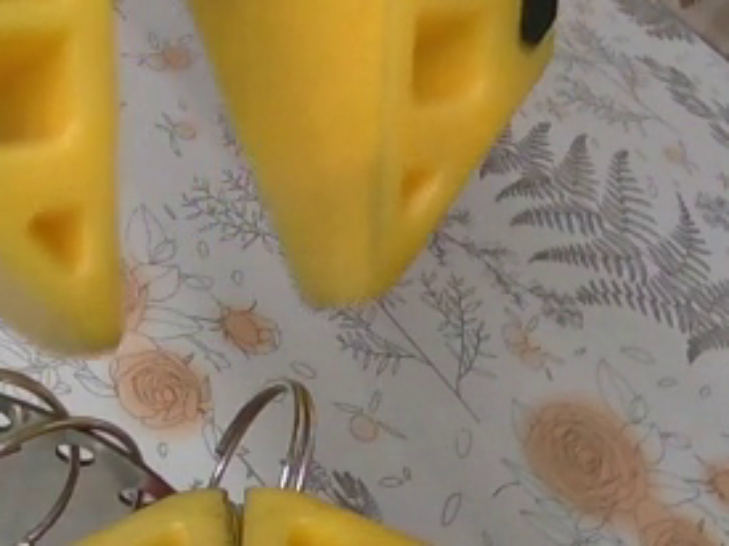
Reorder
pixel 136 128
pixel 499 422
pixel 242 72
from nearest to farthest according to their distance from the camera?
pixel 242 72
pixel 499 422
pixel 136 128

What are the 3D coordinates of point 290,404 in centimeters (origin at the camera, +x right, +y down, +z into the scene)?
(-2.4, 4.0, 33.0)

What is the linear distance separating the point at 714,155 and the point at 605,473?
0.208 metres

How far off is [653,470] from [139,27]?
25.5cm

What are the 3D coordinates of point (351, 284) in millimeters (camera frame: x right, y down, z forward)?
(-2, 1, 119)

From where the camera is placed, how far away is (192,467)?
0.994 ft

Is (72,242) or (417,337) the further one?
(417,337)

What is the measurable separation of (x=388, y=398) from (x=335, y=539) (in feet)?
0.862

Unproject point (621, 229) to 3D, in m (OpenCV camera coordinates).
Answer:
(0.105, -0.019, 0.446)

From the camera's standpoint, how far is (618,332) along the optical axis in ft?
1.328

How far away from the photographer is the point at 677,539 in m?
0.355

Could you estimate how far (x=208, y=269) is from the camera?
35.0cm

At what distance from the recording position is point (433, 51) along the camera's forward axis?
12.1 cm

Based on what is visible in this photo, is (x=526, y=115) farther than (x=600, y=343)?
Yes

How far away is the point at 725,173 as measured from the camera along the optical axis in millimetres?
500

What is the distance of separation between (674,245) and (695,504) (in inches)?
4.88

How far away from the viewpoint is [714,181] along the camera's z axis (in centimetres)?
49.2

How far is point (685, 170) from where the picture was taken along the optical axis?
0.491m

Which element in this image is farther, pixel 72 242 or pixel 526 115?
pixel 526 115

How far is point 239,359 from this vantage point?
0.332 metres

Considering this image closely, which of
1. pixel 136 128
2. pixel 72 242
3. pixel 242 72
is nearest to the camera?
pixel 72 242

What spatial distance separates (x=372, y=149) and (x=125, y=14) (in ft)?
1.099
